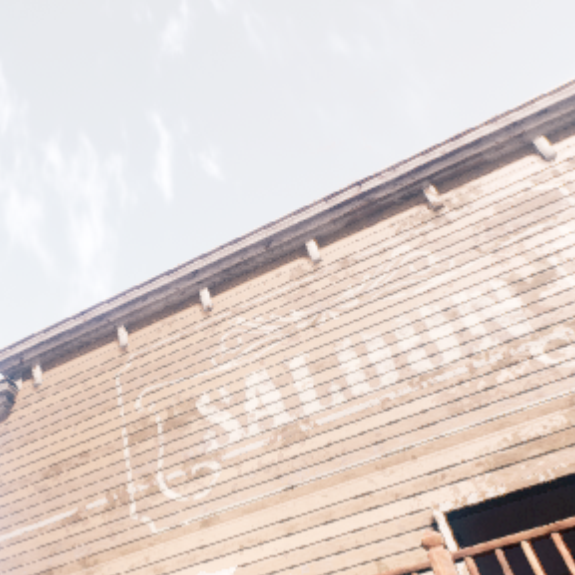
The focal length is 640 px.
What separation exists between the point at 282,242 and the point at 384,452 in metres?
4.26

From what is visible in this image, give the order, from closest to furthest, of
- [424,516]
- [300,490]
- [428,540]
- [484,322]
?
1. [428,540]
2. [424,516]
3. [300,490]
4. [484,322]

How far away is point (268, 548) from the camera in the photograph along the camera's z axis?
8.28 m

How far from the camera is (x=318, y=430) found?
9191 mm

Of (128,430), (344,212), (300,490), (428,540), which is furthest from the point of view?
(344,212)

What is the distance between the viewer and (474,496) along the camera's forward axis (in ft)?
26.0

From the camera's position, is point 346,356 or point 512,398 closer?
point 512,398

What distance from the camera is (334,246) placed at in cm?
1128

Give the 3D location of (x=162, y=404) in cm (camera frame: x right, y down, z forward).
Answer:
(-208, 196, 1030)

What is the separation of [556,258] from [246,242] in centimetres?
469

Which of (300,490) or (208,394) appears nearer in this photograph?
(300,490)

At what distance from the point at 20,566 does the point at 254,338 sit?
531cm

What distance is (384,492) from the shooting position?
8372 mm

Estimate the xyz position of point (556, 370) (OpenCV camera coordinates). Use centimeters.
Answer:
(330, 113, 881)

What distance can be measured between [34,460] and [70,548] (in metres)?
1.97

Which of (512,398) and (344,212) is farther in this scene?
(344,212)

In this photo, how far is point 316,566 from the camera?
798 centimetres

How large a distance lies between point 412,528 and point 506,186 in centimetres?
558

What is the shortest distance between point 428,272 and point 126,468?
5550 mm

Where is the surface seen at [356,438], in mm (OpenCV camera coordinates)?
(915, 2123, 8960)

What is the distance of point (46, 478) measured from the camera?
10.0m

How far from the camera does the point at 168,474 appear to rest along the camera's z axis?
9.42 meters

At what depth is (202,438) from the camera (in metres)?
9.66
